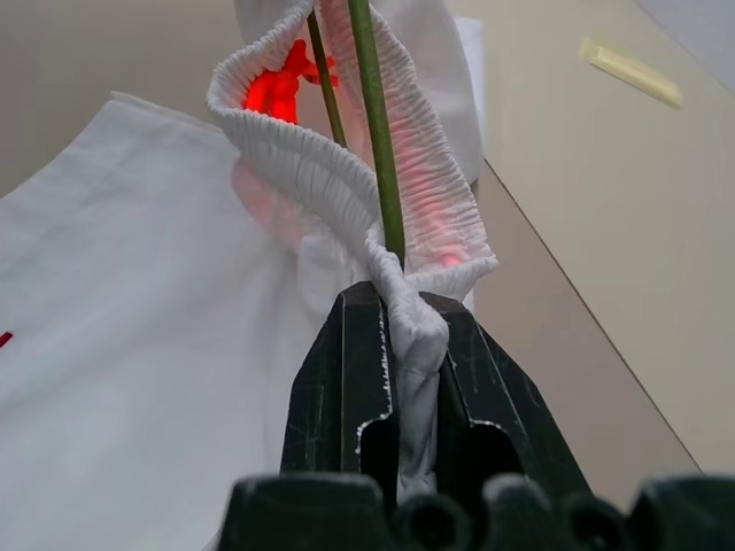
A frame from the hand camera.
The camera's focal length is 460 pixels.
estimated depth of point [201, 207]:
26.8 cm
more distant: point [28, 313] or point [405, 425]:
point [28, 313]
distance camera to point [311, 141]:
10.7 cm
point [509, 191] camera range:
35.2 cm
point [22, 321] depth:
20.6 cm
